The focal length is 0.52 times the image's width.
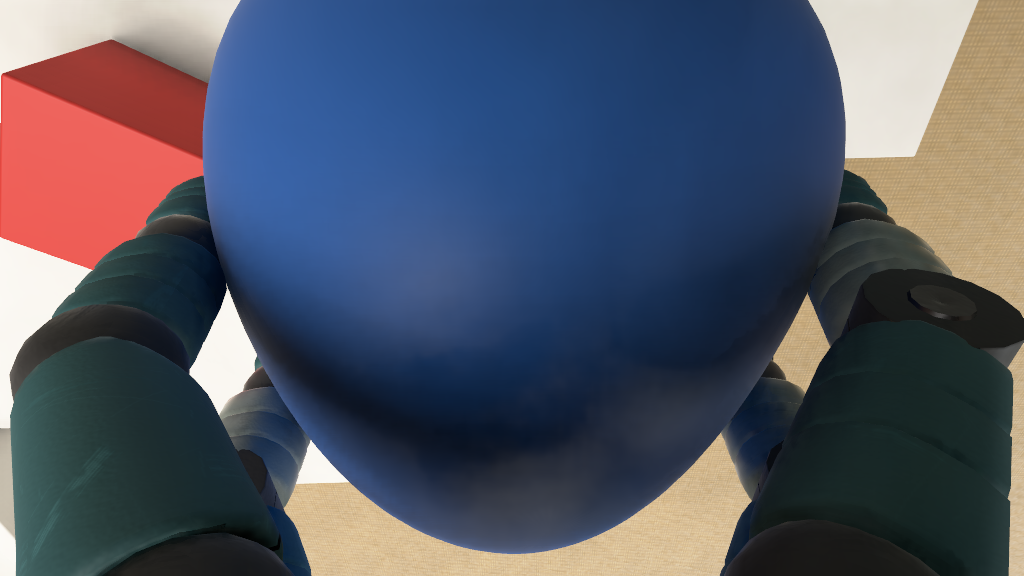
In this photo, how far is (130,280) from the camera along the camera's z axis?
0.256 feet

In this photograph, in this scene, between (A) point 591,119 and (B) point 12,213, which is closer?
(A) point 591,119

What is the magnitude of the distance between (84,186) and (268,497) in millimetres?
285

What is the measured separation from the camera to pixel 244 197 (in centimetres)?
7.7

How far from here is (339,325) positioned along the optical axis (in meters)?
0.068

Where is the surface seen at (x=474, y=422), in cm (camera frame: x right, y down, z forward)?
(-0.5, 1.6, 6.6)

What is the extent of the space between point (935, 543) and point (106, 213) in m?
0.367

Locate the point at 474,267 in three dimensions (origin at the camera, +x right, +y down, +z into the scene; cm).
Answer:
(-0.4, -0.2, 6.0)

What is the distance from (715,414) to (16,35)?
17.63 inches

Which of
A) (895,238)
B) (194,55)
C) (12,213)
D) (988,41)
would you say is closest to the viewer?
(895,238)

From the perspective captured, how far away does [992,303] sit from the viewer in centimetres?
6.9

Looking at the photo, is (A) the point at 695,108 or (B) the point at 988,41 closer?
(A) the point at 695,108

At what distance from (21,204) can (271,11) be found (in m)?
0.317

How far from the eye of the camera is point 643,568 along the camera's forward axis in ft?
5.417

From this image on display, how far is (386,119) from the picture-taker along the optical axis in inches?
2.50

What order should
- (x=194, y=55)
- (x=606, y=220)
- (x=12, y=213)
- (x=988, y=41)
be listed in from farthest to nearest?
(x=988, y=41)
(x=194, y=55)
(x=12, y=213)
(x=606, y=220)

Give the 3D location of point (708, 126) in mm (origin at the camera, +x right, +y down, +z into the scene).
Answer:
(23, -19, 65)

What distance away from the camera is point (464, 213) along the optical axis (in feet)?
0.198

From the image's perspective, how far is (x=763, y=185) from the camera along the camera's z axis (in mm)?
69

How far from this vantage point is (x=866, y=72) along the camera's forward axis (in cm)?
54.4

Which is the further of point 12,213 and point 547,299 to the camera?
point 12,213

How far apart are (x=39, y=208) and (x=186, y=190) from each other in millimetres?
273

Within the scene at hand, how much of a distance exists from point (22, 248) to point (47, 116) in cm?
20.7
